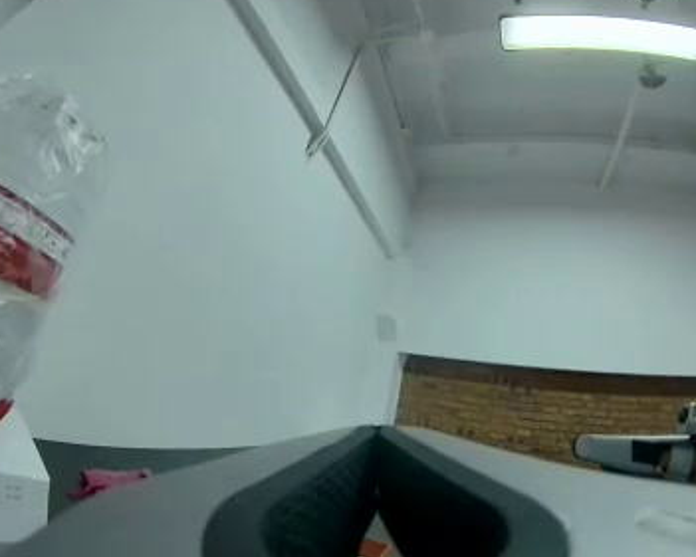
Give me the range from the camera to the surface at x=623, y=290. Give it in meters. Roughly is fine. Use a full sentence. Answer: Measured from the camera, the surface at x=623, y=290 is 1.5 meters away.
Estimate depth: the surface at x=528, y=44. Give it in meters. Roughly is fine. Use a full sentence. Answer: From the viewpoint of this photo, the surface at x=528, y=44 is 1.1 meters away.
At what distance from the camera does the surface at x=470, y=113 appear? Give it in meters. Roughly is fine. Use a full sentence. Answer: Along the camera's viewing axis, the surface at x=470, y=113 is 1.9 meters out.
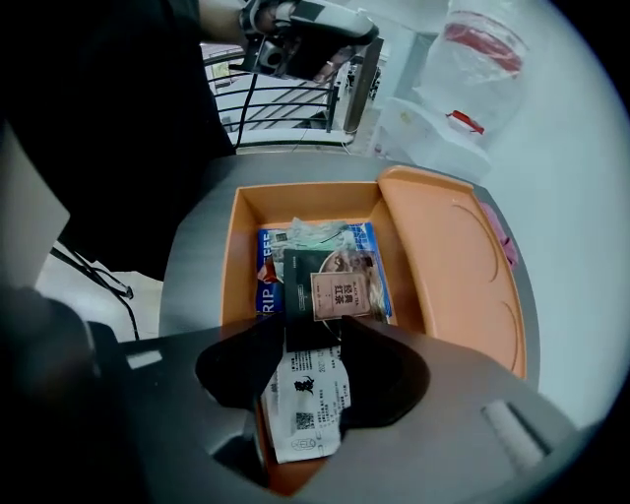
Give me the range from the camera to the surface at x=252, y=182. Give it in meters. Roughly is fine. Use a full sentence. Answer: Measured from the camera, the surface at x=252, y=182 is 0.2 meters away.
Estimate depth: the orange box located at x=228, y=271. Give it in meters. Roughly is fine. Use a full sentence. Answer: From the viewpoint of this photo, the orange box located at x=228, y=271 is 0.1 meters away.
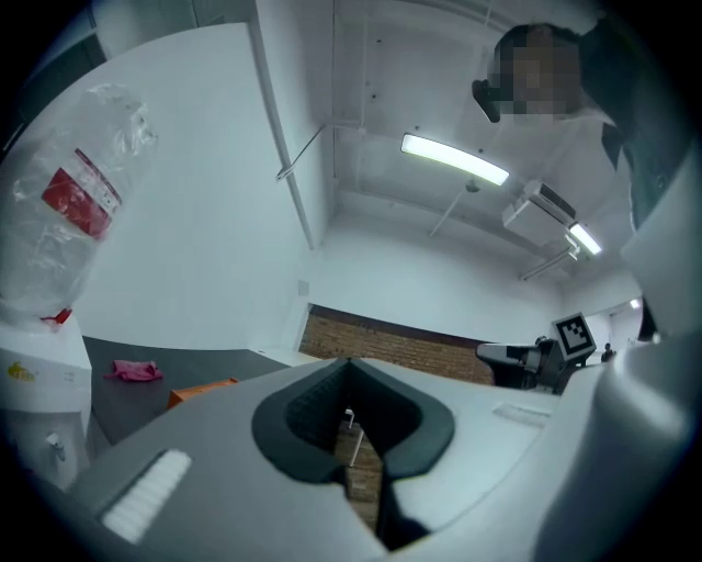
Give me the range from the camera to the surface at x=420, y=225. Give it in meters. Roughly is fine. Use a full sentence. Answer: Measured from the camera, the surface at x=420, y=225 is 2.4 meters away.
Estimate depth: the surface at x=330, y=222. Give it in meters. Roughly is fine. Use a full sentence. Answer: From the viewpoint of this photo, the surface at x=330, y=222 is 2.4 meters away.
